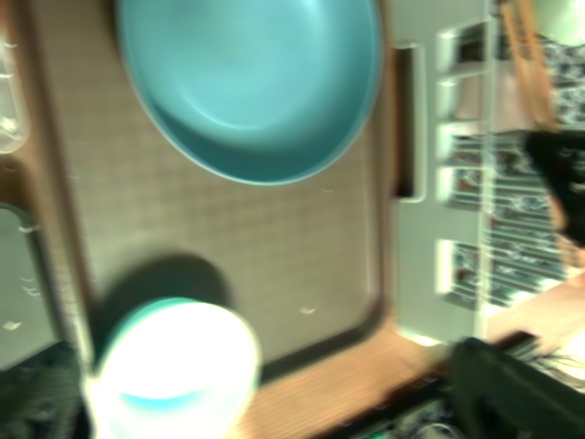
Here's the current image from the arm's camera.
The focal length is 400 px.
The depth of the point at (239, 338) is thirty-two centimetres.
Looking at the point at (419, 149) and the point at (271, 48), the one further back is the point at (419, 149).
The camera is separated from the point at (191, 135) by twenty-nine centimetres.
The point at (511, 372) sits eight centimetres from the camera.
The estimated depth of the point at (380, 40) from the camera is thirty-nine centimetres.
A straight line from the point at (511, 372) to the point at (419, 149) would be thirty-four centimetres long.
